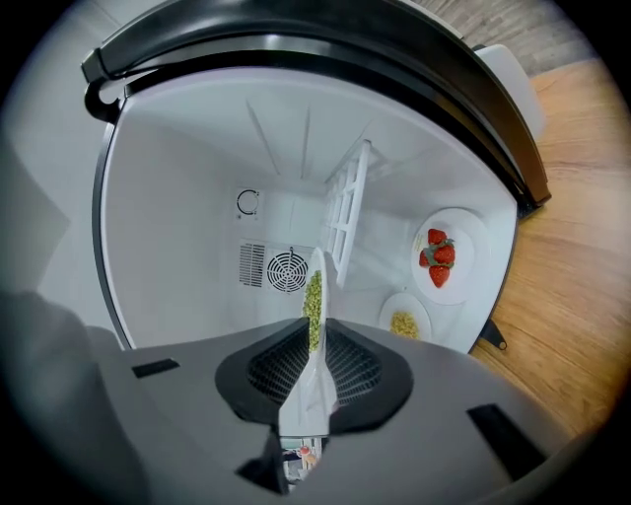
Question: When you look at this photo, can you tell me which of the two, the surface at 375,178 or the surface at 435,166, is positioned farther away from the camera that took it?
Answer: surface at 375,178

Question: Which one is less deep in the scene, the surface at 343,219 or the surface at 415,186?
Answer: surface at 343,219

Question: Of the surface at 204,127 and the surface at 270,214, which sits deeper in the scene?
Answer: surface at 270,214

Question: How far does the surface at 178,269 lie from the point of view of this shot? Give it in millimetres. Leave out the unit.
Answer: 147

